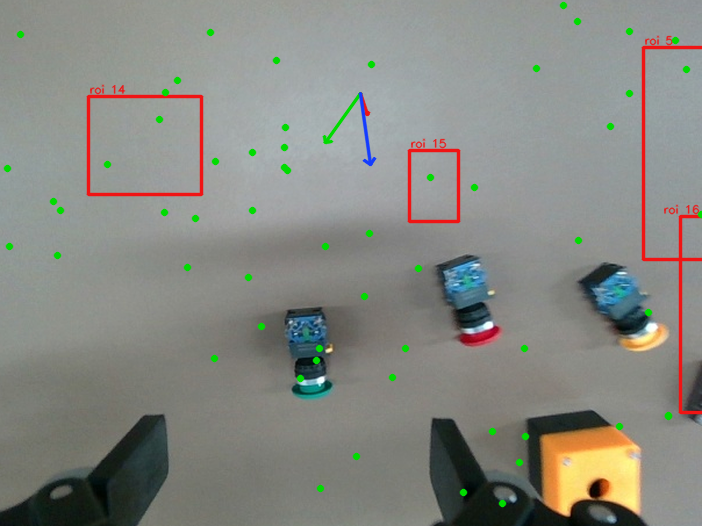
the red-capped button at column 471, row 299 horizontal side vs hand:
Right.
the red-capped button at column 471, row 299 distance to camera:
39.4 cm.
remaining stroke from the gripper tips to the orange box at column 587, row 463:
21.3 cm.
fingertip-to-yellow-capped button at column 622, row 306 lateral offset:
27.5 cm right.
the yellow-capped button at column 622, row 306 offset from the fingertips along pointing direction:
23.9 cm.
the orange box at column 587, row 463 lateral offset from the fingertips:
23.8 cm right.
